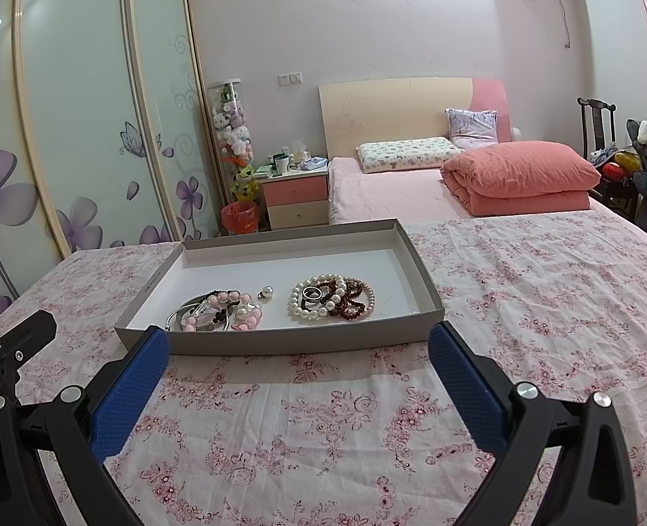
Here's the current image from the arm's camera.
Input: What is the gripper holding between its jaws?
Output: Nothing; its jaws are open and empty.
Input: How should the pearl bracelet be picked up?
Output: Grip it gently and lift it slowly so the string doesn't snap or snag on the other jewellery.
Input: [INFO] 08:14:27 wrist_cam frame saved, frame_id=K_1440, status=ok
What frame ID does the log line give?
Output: K_1440
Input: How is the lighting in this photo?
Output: The room is evenly and brightly lit, with no harsh shadows over the jewellery.
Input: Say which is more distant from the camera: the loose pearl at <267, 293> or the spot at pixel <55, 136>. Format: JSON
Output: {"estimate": "spot at pixel <55, 136>"}
